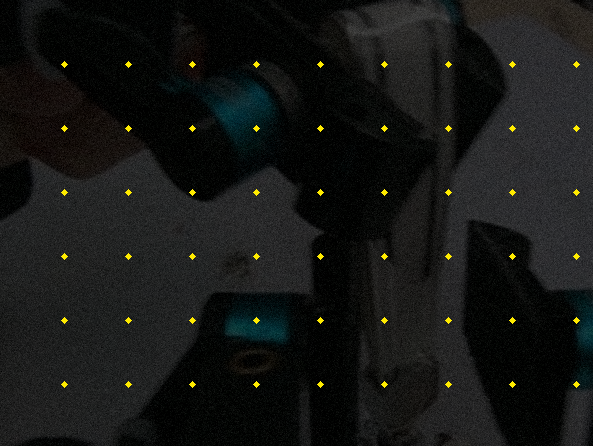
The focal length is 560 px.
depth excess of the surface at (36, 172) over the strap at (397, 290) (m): 0.347
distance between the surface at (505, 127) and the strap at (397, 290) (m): 0.351
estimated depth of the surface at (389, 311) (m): 0.092
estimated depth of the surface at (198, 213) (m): 0.380
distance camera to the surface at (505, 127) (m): 0.402
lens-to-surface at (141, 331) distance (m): 0.319
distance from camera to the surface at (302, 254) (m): 0.341
